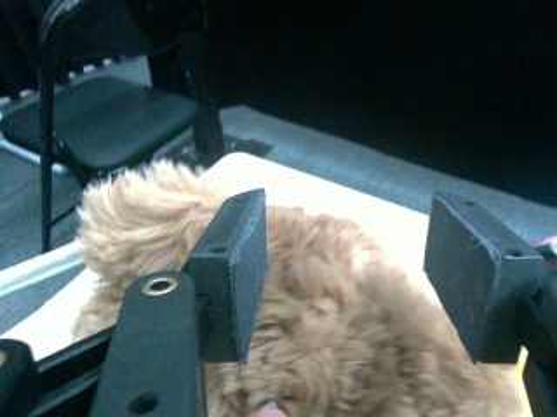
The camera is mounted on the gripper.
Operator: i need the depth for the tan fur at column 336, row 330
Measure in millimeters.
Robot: 93 millimeters
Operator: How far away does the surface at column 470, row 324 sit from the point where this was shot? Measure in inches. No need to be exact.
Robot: 3 inches
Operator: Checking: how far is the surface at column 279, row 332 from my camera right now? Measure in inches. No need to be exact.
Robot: 3 inches
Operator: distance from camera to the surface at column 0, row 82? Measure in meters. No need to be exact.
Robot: 1.84 meters
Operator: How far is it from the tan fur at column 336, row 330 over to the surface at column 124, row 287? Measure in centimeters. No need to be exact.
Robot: 5 centimeters
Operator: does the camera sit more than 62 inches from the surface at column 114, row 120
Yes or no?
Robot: no
